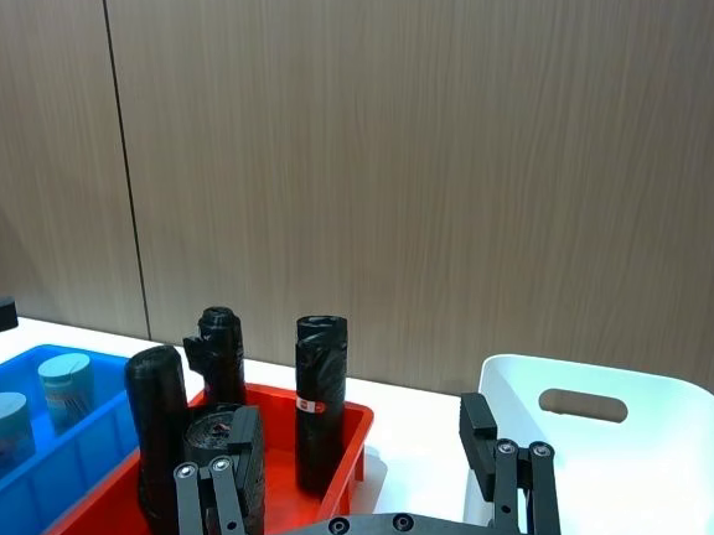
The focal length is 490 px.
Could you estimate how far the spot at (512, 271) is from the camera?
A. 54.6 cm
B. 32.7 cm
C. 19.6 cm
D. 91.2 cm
A.

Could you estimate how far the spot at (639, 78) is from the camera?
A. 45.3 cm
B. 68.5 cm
A.

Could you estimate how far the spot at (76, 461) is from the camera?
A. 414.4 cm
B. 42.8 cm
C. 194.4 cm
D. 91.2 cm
B.

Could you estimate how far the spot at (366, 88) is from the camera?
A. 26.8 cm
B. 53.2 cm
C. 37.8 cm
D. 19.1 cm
B.

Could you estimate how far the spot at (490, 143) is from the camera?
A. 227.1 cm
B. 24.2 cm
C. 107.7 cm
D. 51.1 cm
D.

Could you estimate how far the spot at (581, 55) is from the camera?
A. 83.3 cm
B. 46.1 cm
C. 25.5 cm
B.

